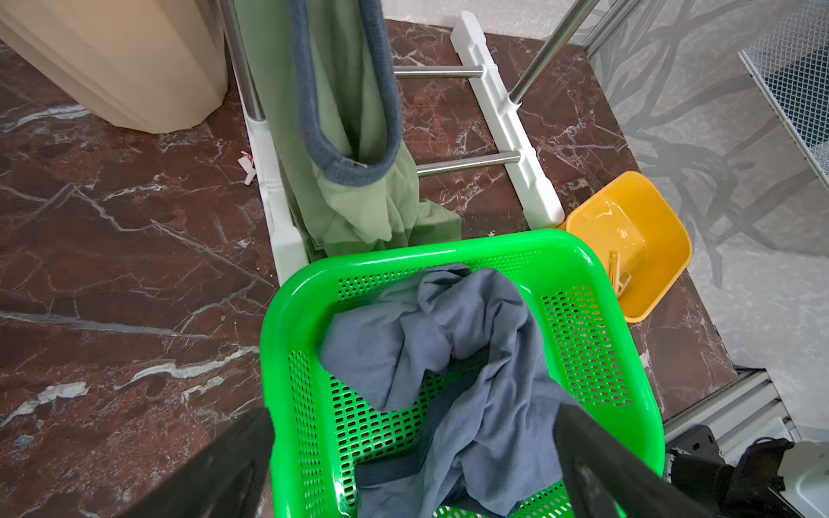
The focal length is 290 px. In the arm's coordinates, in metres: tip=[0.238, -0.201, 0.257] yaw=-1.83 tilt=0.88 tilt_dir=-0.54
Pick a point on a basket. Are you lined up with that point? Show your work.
Basket: at (332, 432)
Going straight down, the gripper lands at: (340, 389)
Gap right in the image ≈ -0.005 m
Gap up in the image ≈ -0.037 m
Image right, in the arm's axes = (cos(yaw), sin(yaw)) = (cos(-1.83), sin(-1.83)) = (-0.256, -0.967)
Image up, in the arm's axes = (-sin(yaw), cos(yaw)) = (0.967, -0.256)
Move = gap right × image right + gap up × image up = -0.005 × (-0.256, -0.967) + (-0.037) × (0.967, -0.256) = (-0.034, 0.014) m
Target = tip + move = (0.238, -0.201) + (-0.034, 0.014) = (0.204, -0.187) m
Length of the move = √((-0.034)² + 0.014²) = 0.037 m
Lined up (within 0.02 m)? 0.037 ≥ 0.02, so no
